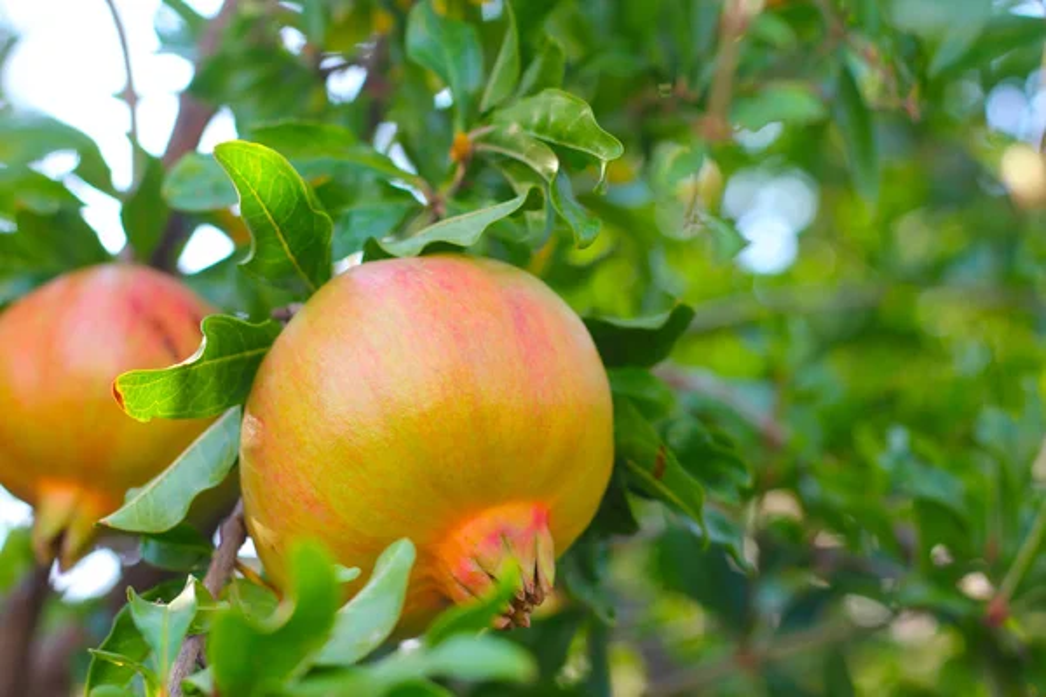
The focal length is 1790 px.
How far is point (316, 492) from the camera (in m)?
0.396
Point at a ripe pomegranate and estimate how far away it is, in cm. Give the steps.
Pixel: (429, 429)
Edges: (244, 433), (611, 422)
Span in the image = √((611 - 244)² + (433 - 422)²) = 367 px
Real span ≈ 8.3 cm
Depth = focal length × real span / span in the image = 1790 × 8.3 / 367 = 40.5 cm
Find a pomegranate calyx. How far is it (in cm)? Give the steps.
Pixel: (501, 560)
Edges: (441, 586), (551, 537)
Span in the image = √((551 - 441)² + (586 - 537)²) = 120 px
Real span ≈ 2.7 cm
Depth = focal length × real span / span in the image = 1790 × 2.7 / 120 = 40.3 cm
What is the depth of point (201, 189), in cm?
49.7
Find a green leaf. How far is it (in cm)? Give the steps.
Pixel: (201, 373)
Edges: (128, 412), (279, 330)
Span in the image = √((279 - 128)² + (412 - 330)²) = 172 px
Real span ≈ 4.1 cm
Depth = focal length × real span / span in the image = 1790 × 4.1 / 172 = 42.7 cm
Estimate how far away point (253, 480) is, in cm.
41.2
